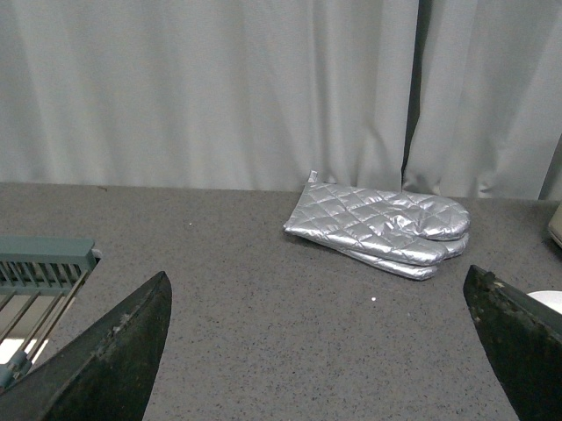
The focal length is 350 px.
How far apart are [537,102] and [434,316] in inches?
15.76

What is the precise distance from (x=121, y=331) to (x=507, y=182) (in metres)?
0.73

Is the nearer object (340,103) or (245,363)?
(245,363)

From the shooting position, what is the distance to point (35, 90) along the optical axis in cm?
56.9

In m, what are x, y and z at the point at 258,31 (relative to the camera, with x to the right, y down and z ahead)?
(-0.032, -0.270, 0.510)

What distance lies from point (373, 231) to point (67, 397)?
18.58 inches

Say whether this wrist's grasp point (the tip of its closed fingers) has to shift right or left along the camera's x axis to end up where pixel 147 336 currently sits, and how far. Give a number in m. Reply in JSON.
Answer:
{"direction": "left", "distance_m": 0.042}

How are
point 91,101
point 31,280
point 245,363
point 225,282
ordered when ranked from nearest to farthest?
point 245,363 < point 225,282 < point 31,280 < point 91,101

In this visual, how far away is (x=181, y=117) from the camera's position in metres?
0.59

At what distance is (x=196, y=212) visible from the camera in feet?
1.93

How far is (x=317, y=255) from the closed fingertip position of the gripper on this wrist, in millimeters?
410

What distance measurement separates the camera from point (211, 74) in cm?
54.6

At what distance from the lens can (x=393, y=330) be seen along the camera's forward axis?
40.3 centimetres

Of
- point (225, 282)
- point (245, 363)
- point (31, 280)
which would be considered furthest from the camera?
point (31, 280)

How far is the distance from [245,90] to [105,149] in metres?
0.28

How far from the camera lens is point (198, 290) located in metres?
0.44

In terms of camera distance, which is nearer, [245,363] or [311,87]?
[245,363]

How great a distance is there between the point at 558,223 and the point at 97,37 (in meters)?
0.76

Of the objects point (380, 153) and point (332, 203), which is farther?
point (380, 153)

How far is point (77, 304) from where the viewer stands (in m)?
0.43

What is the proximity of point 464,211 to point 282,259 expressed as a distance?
0.29 metres

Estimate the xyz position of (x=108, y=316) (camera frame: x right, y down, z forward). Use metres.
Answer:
(-0.039, 0.023, 0.078)

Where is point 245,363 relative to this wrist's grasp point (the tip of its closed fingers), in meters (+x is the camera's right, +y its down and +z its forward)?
(-0.047, 0.135, 0.260)

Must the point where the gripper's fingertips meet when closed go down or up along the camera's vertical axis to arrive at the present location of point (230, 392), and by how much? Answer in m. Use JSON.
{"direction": "down", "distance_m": 0.152}

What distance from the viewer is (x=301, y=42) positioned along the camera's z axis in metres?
0.52

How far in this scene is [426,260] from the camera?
0.46 meters

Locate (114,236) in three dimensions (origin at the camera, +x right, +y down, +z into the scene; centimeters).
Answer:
(-25.4, 3.2, 53.4)
